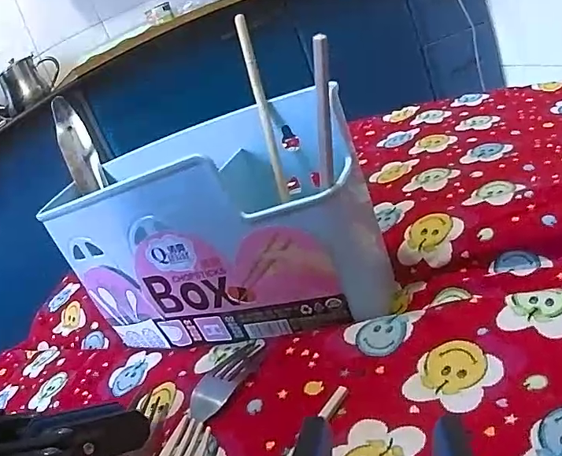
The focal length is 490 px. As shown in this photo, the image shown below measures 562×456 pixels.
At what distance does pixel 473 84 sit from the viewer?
1377 mm

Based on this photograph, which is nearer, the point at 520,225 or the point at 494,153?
the point at 520,225

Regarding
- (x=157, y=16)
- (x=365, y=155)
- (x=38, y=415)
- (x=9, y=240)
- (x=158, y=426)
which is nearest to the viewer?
(x=38, y=415)

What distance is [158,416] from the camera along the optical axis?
0.773 feet

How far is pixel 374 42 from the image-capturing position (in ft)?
3.697

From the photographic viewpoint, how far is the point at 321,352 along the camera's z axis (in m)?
0.224

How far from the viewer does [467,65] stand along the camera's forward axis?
134.5 centimetres

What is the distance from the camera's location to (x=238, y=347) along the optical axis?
259 mm

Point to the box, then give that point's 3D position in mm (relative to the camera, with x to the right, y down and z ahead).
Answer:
(219, 251), at (-30, 11, 236)

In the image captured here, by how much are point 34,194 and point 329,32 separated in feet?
2.319

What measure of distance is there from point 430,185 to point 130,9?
124.9cm

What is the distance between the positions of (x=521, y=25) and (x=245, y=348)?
149.7 cm

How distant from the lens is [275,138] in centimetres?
25.6

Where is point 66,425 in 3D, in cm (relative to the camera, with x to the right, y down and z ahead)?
(-9.7, 7.9, 18.3)

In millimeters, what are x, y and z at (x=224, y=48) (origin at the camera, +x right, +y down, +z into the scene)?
(-122, -356, 910)

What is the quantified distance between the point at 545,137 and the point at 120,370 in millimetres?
350

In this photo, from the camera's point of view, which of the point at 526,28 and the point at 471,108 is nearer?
the point at 471,108

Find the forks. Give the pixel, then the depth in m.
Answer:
(212, 391), 0.224 m

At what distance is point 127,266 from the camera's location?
10.42 inches
